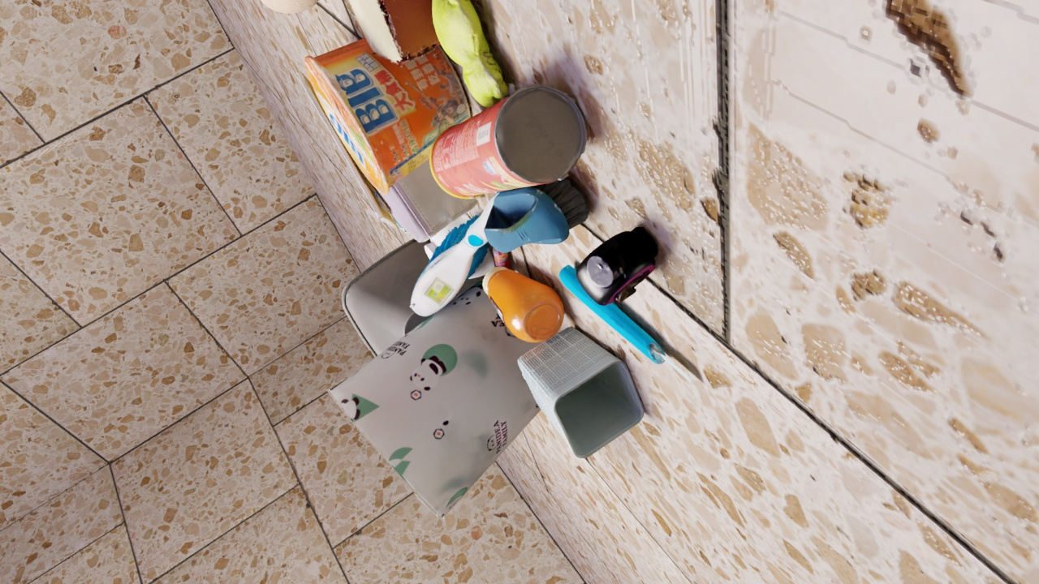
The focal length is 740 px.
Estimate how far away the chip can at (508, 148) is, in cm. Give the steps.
Edge pixels: (439, 185), (582, 114)
Real span across the line of sight ≈ 13.2 cm
Span in pixels = √((582 - 439)² + (185 - 114)²) = 160 px
Distance = focal length × real span / span in pixels = 740 × 13.2 / 160 = 61.0 cm
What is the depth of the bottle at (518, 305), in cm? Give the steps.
Edge pixels: (482, 284), (563, 321)
Real span across the line of sight ≈ 10.5 cm
Span in pixels = √((563 - 482)² + (321 - 284)²) = 89 px
Distance = focal length × real span / span in pixels = 740 × 10.5 / 89 = 87.3 cm
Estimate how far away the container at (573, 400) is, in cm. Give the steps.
Edge pixels: (550, 338), (618, 437)
Real span across the line of sight ≈ 13.1 cm
Span in pixels = √((618 - 550)² + (437 - 338)²) = 120 px
Distance = focal length × real span / span in pixels = 740 × 13.1 / 120 = 80.8 cm
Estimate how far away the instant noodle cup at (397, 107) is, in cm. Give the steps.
Edge pixels: (309, 56), (387, 192)
Real span across the line of sight ≈ 15.7 cm
Span in pixels = √((387 - 309)² + (192 - 56)²) = 157 px
Distance = focal length × real span / span in pixels = 740 × 15.7 / 157 = 74.0 cm
